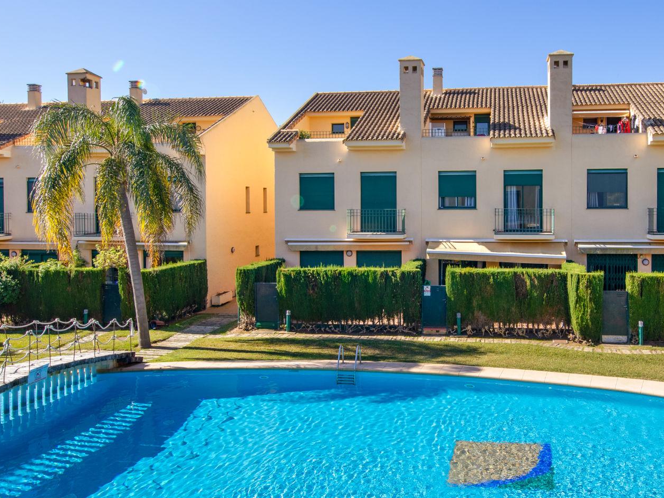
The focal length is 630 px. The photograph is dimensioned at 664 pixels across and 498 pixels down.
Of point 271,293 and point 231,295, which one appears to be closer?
point 271,293

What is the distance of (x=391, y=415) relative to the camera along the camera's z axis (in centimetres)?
1438

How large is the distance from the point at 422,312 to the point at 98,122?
12446 mm

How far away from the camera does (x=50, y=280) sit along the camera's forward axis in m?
24.1

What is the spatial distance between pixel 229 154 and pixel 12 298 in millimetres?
12200

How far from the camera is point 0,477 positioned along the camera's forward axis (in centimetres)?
1147

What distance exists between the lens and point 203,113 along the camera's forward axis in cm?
3326

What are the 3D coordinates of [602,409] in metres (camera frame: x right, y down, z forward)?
(6.23, 3.69, 14.16)

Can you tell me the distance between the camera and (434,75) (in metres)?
33.7

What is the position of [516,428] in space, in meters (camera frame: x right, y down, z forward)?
(3.97, 3.86, 13.32)

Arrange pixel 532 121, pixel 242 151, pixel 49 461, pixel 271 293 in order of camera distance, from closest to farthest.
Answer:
pixel 49 461, pixel 271 293, pixel 532 121, pixel 242 151

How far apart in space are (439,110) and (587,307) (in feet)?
43.9

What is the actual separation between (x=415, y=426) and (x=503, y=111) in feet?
65.5

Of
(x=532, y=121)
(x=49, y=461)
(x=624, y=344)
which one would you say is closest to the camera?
(x=49, y=461)

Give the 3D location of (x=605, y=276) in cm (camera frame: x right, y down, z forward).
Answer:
(1151, 114, 2604)

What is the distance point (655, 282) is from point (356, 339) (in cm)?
998

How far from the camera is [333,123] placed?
3319cm

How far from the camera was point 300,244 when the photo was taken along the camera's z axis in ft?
93.7

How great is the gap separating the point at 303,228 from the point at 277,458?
17407 mm

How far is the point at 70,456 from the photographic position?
41.1 ft

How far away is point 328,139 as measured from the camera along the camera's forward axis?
96.7 feet

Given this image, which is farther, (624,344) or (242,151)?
(242,151)

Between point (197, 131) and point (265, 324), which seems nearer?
point (265, 324)
